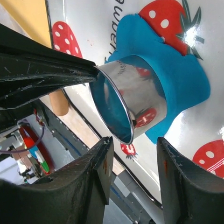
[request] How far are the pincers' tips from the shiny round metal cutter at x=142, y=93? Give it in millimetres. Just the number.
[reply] 35
